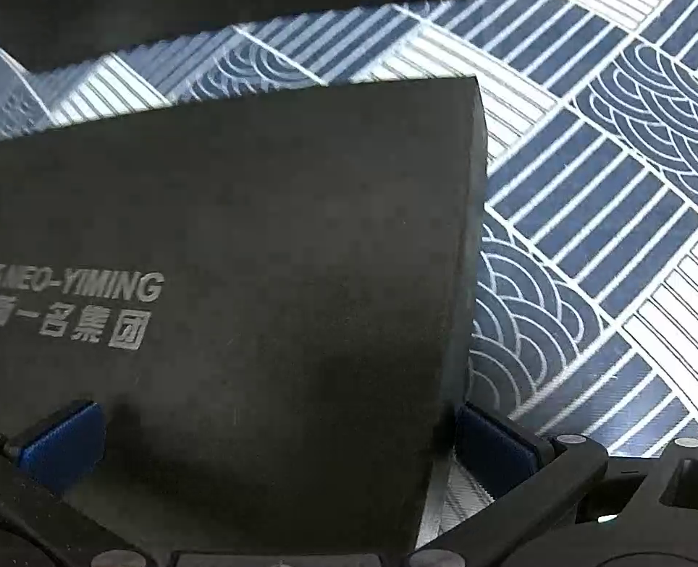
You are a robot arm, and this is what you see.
Estimate the distance from the camera to the spot at (35, 175).
It's 7.5 in away.
Between the spot at (59, 232) and the spot at (560, 186), how far is it?
My estimate is 7.8 in.
What's the range from the camera to the spot at (59, 232)?
Its depth is about 6.8 in.
Can you tell how far the spot at (305, 134) is from the camera?
Looks like 6.4 in.
